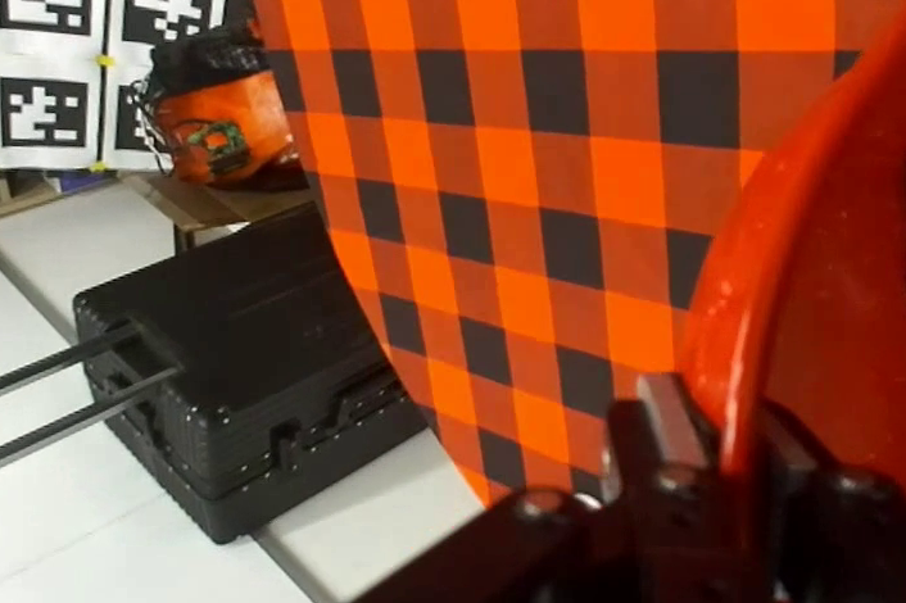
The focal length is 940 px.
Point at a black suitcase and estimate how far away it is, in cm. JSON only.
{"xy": [250, 397], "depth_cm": 143.9}
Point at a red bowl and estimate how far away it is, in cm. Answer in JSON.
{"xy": [843, 367], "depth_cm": 20.4}
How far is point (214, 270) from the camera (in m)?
1.63
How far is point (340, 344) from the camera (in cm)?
150.8
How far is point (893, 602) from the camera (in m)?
0.10
